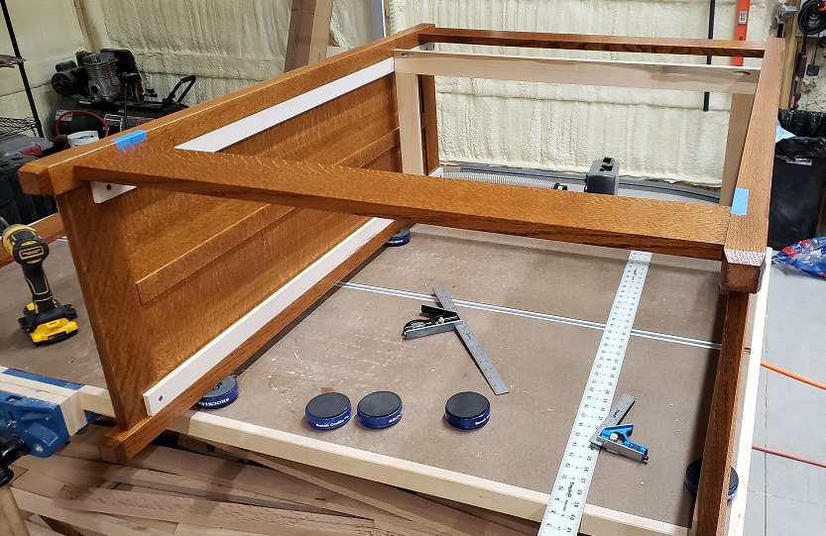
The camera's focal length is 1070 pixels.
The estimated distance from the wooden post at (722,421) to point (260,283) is 87 cm.
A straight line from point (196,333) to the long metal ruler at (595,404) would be 65 cm long.
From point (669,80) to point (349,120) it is 63 cm.
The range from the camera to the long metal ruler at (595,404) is 169 cm.
